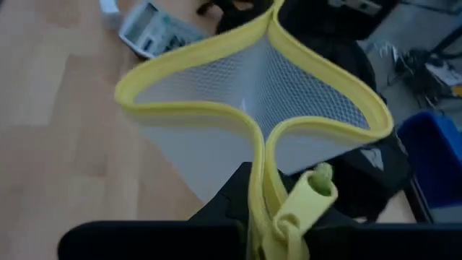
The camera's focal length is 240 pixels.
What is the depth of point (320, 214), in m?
0.06
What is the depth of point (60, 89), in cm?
35.8
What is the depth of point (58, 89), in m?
0.36
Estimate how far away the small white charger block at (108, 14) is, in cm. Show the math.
Actual size ~ 3.2 cm
Endpoints: (102, 16), (120, 12)
Size in pixels = sqrt((120 - 102)**2 + (16 - 12)**2) = 18 px
Depth = focal length * actual size / size in pixels = 240 * 3.2 / 18 = 42.7 cm
